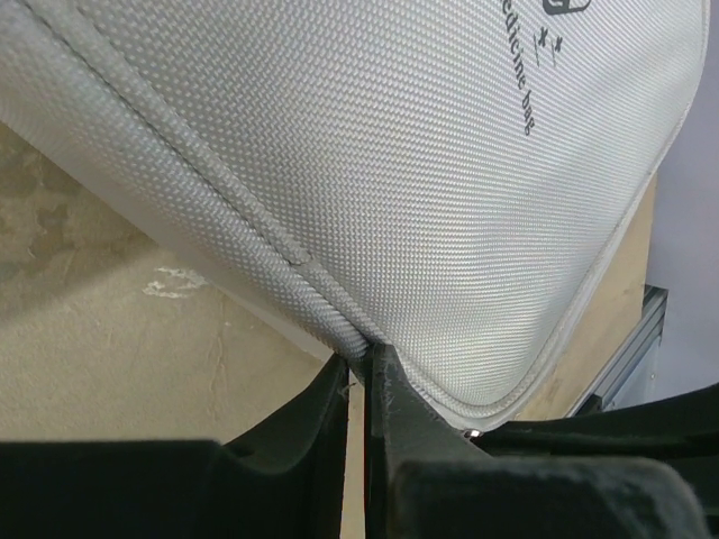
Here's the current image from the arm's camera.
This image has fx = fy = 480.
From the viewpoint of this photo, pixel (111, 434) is 18.7 centimetres away.
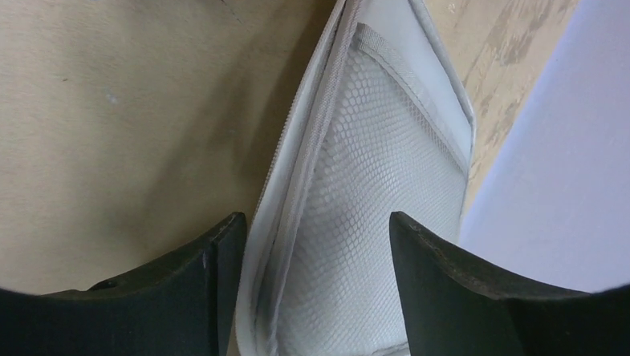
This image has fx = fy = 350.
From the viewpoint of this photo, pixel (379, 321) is 20.2 centimetres away.
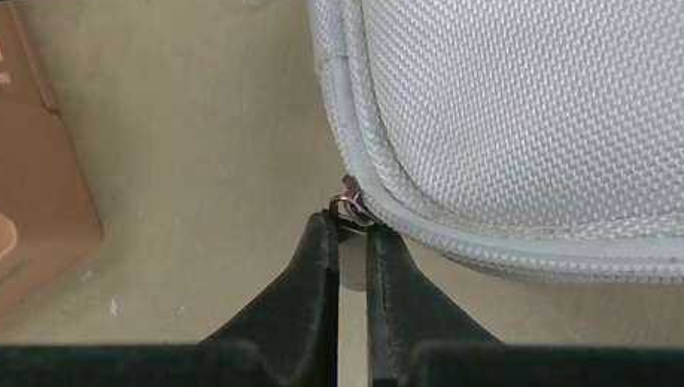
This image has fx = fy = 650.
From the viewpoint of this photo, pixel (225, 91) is 26.1 centimetres away.
